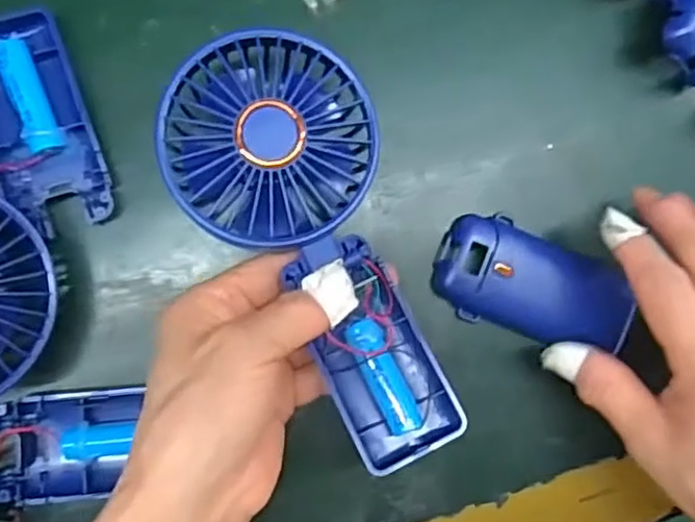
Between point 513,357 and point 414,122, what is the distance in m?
0.121

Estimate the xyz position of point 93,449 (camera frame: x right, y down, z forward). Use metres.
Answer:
(-0.110, 0.082, 0.289)

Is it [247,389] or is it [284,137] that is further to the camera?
[284,137]

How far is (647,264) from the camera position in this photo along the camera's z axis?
0.862ft

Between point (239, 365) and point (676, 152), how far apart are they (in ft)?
0.786

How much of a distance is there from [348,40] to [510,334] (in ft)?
0.518

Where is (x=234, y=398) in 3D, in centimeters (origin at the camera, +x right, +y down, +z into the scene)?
(-3.8, 4.6, 22.3)

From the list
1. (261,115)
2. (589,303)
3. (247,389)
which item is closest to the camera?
(247,389)

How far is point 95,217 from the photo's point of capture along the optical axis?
28.4 cm

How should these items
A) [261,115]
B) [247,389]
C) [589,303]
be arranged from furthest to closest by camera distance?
[589,303] > [261,115] > [247,389]

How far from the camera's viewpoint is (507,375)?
0.319 m

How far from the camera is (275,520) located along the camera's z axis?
30.2 centimetres

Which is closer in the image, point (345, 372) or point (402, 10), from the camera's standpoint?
point (345, 372)

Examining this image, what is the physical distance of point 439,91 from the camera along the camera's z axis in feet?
1.027

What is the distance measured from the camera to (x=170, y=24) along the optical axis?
301 millimetres

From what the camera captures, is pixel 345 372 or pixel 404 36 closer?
pixel 345 372

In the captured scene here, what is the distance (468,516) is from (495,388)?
0.060 m

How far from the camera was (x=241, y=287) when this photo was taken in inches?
10.54

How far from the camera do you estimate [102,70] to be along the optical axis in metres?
0.298

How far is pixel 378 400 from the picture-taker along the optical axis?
27.4 cm

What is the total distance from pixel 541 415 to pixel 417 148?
14.1cm

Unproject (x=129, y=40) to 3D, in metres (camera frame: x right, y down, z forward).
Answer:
(-0.098, -0.099, 0.299)

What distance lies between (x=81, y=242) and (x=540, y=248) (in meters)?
0.213
